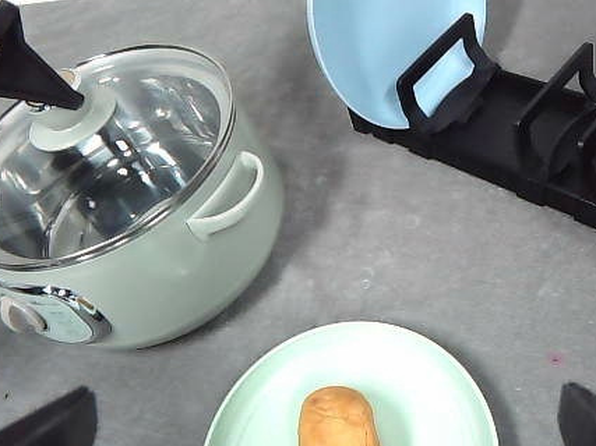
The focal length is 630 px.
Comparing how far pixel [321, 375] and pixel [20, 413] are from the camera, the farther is pixel [20, 413].
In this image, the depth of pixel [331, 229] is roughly 56.6cm.
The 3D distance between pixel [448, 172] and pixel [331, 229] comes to 11.8cm.
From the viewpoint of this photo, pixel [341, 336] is 46.9cm away.
